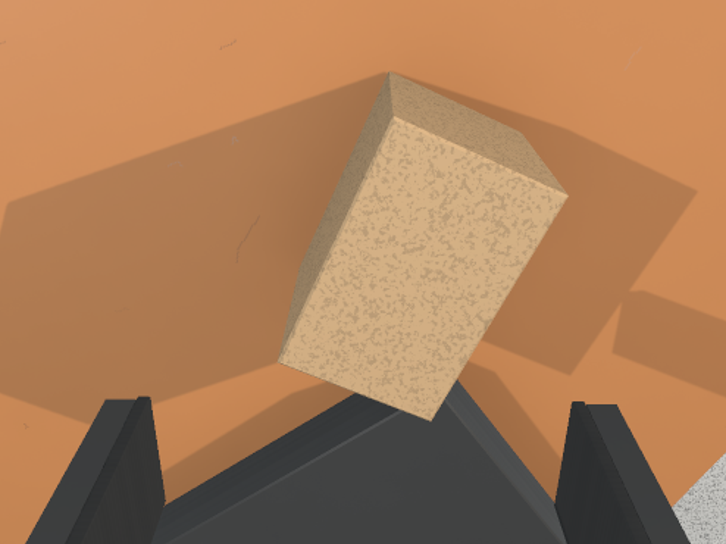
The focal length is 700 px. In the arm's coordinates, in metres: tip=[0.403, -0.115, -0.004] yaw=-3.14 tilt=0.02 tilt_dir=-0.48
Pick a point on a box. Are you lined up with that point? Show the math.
Box: pixel (416, 249)
Going straight down, the gripper lands at: (366, 264)
Error right in the picture ≈ 0.014 m
Error up in the picture ≈ 0.005 m
Picture right, in the arm's axes = (cos(yaw), sin(yaw)) = (cos(-3.14), sin(-3.14)) = (-1.000, -0.002)
Picture up, in the arm's axes = (-sin(yaw), cos(yaw)) = (0.002, -1.000)
Move = error right × picture right + error up × picture up = 0.014 × (-1.000, -0.002) + 0.005 × (0.002, -1.000) = (-0.014, -0.005) m
New position = tip + move = (0.403, -0.115) + (-0.014, -0.005) = (0.389, -0.120) m
Distance to move = √((-0.014)² + (-0.005)²) = 0.015 m
Lined up (within 0.02 m)? 0.015 < 0.02, so yes
